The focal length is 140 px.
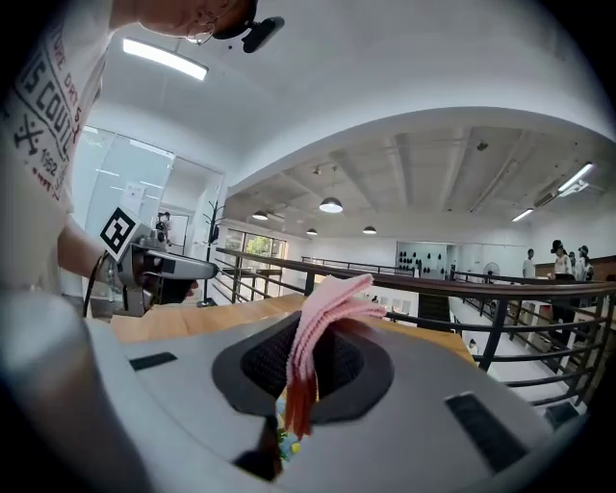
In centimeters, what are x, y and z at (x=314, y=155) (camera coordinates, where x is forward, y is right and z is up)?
(138.7, 5.6, 90.2)

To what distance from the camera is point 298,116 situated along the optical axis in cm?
148.5

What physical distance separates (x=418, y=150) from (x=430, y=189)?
5.377 feet

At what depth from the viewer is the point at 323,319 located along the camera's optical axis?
94 millimetres

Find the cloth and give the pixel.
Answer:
[321,308]

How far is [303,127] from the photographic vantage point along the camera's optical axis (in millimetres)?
1370

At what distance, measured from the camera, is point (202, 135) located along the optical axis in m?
1.81

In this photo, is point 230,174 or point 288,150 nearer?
point 288,150

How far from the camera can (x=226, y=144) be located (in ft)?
7.12

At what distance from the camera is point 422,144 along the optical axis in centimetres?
220.2

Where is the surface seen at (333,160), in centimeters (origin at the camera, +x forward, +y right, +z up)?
(328.6, 60.4, 201.2)

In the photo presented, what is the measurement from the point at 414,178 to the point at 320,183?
2663mm

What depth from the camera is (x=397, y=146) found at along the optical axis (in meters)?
2.49

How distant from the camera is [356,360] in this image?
61mm

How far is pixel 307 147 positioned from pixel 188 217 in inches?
155.27

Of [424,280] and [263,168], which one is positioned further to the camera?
[263,168]

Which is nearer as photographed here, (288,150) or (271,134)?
(288,150)

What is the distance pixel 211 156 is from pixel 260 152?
970mm

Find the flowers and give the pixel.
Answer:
[285,441]
